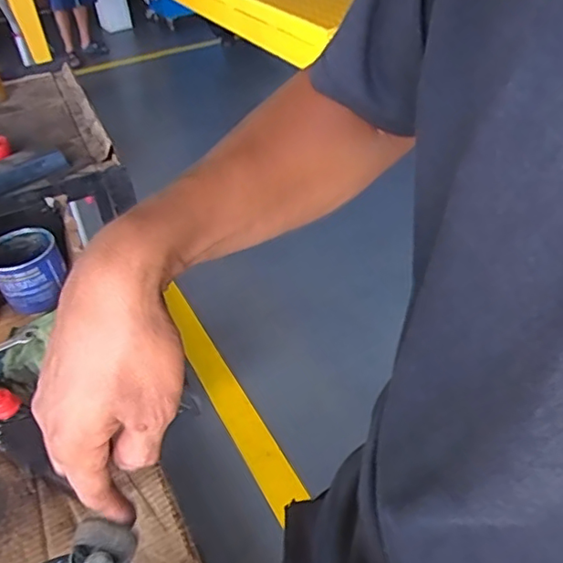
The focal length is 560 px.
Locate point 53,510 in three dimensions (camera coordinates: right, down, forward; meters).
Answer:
(-0.246, 0.248, 0.593)

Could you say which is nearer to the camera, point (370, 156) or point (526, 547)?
point (526, 547)

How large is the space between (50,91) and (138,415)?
159.7 centimetres

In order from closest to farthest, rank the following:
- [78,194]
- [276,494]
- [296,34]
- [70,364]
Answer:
[70,364] → [78,194] → [276,494] → [296,34]

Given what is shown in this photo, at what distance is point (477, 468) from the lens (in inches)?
9.70

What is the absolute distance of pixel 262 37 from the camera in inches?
81.78

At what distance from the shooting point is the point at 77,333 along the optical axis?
0.284 metres

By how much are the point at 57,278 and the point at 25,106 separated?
3.088 feet

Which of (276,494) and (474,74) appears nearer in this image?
(474,74)

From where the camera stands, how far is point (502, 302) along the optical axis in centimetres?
23.8

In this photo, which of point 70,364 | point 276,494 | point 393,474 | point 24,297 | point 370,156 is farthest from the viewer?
point 276,494

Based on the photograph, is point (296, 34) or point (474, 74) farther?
point (296, 34)

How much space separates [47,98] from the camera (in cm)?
159.5

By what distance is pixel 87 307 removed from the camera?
0.930 feet

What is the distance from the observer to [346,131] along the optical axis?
0.389 m

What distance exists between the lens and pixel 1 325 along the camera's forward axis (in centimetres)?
84.2

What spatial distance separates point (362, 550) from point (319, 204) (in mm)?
247

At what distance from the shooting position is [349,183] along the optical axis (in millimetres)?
411

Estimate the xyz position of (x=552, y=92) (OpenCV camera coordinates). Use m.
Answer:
(0.094, -0.065, 0.195)

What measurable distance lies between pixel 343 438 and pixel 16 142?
3.863 ft

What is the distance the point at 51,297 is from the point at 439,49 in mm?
735

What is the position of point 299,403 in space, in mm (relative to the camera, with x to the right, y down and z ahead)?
(56, 373, 1675)

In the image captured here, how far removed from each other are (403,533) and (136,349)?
6.92 inches
